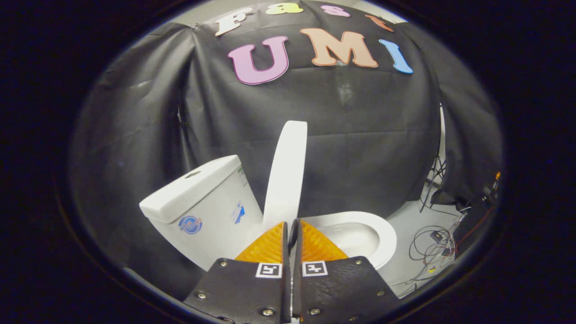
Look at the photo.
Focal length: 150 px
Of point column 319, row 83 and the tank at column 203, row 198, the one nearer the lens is the tank at column 203, row 198.
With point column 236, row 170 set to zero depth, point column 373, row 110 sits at 135 millimetres.
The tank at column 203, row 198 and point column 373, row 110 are 765 millimetres apart.
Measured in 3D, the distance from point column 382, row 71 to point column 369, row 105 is 263 millimetres.
